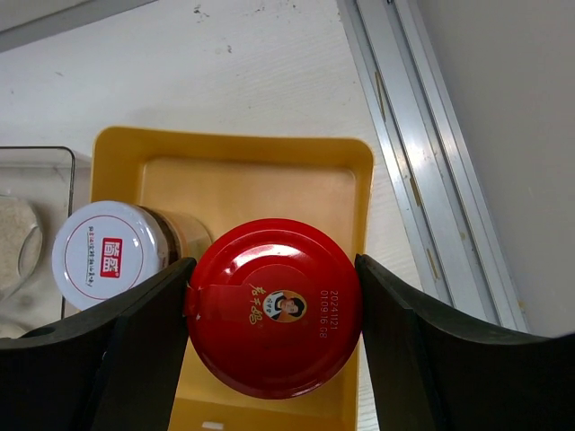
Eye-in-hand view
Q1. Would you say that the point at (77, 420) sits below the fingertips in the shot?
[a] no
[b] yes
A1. [b]

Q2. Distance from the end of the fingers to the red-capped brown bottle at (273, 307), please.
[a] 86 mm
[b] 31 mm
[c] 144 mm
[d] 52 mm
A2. [b]

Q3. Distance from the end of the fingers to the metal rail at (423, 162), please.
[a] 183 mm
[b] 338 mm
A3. [a]

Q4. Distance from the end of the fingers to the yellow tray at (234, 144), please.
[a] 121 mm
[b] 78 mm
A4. [a]

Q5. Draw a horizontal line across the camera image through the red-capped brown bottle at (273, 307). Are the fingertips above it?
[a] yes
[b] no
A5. [a]

